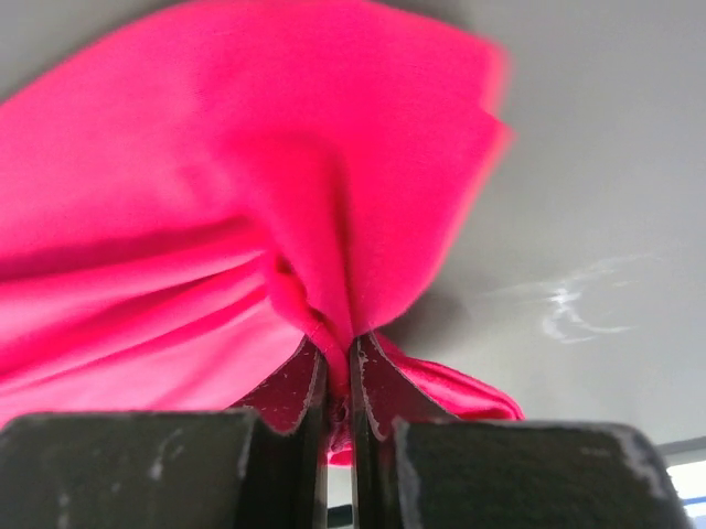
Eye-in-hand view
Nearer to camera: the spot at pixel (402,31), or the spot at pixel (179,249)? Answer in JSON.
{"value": "spot at pixel (402,31)"}
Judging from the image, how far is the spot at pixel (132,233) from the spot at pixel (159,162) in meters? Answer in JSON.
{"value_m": 0.03}
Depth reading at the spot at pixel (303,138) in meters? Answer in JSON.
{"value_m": 0.13}
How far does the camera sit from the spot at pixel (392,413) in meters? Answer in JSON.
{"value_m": 0.07}
